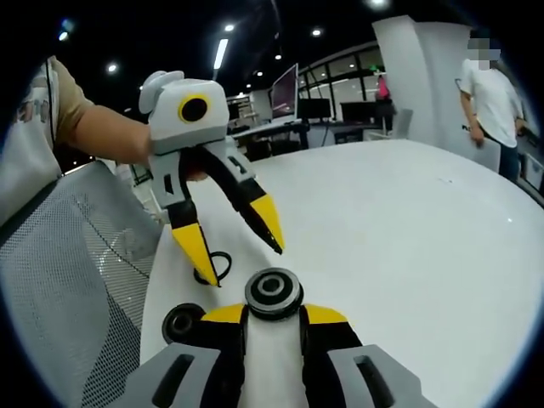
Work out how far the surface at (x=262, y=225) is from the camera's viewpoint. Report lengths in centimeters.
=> Roughly 14.5 cm.
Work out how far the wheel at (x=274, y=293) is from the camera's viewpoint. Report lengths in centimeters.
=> Roughly 11.6 cm.
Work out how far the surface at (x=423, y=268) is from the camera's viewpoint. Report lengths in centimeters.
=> Roughly 12.1 cm.
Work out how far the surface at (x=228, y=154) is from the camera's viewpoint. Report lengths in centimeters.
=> Roughly 16.1 cm.
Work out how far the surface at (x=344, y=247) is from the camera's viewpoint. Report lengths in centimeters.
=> Roughly 17.1 cm.
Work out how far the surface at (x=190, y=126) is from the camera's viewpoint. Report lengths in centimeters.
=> Roughly 12.9 cm.
